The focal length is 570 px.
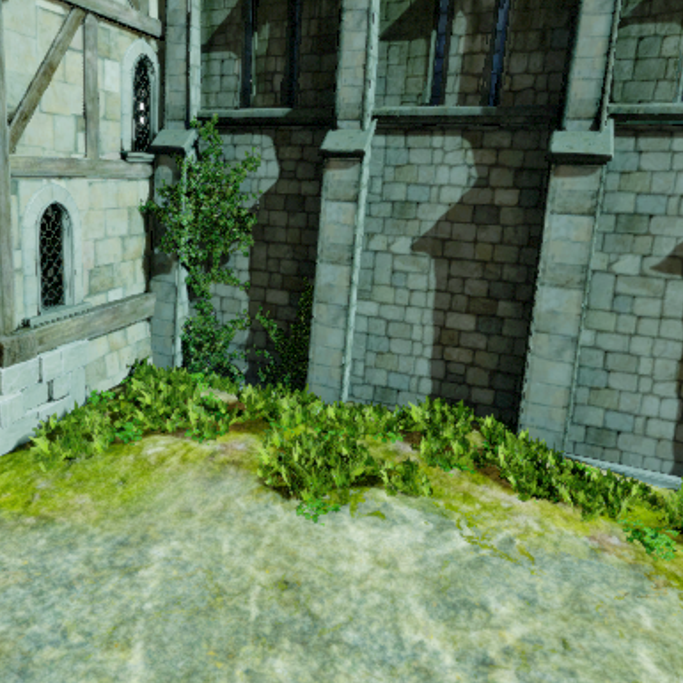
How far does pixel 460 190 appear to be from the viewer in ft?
33.3

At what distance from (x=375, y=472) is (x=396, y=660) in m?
2.85

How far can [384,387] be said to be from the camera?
1115cm

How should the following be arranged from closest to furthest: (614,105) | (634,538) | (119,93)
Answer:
(634,538) < (614,105) < (119,93)

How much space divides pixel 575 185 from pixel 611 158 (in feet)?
1.91

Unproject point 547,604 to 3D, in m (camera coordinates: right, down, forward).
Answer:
(2.05, 2.67, 6.62)

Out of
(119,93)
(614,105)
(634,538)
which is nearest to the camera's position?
(634,538)

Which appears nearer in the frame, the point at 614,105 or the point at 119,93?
the point at 614,105

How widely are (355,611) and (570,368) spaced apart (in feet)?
17.6

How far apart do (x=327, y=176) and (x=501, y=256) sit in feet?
10.9

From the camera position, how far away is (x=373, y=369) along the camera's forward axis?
11.2 metres

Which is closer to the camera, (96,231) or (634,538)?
(634,538)

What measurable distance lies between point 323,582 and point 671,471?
6320mm

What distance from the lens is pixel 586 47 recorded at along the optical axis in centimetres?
886

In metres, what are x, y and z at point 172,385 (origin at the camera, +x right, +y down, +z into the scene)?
(-3.02, 0.76, 9.86)

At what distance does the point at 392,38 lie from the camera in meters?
9.90

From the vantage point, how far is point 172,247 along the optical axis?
11.3 metres

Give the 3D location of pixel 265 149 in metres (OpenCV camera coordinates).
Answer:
(-1.55, -3.88, 10.98)

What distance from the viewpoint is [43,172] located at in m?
8.39

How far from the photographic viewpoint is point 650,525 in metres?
8.20

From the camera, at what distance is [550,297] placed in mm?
9606

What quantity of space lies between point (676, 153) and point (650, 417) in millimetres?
4127
